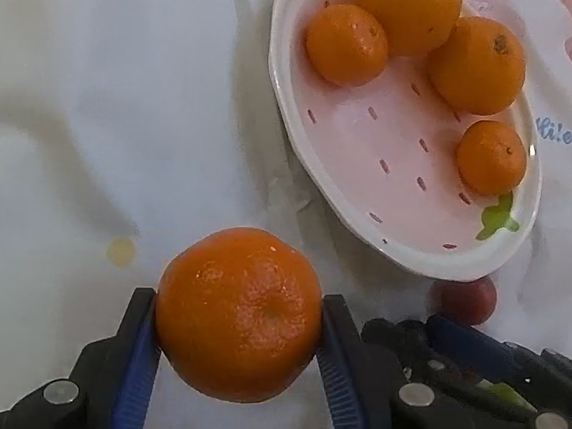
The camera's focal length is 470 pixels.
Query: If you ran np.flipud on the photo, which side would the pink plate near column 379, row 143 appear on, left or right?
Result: Right.
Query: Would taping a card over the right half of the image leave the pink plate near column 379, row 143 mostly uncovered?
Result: No.
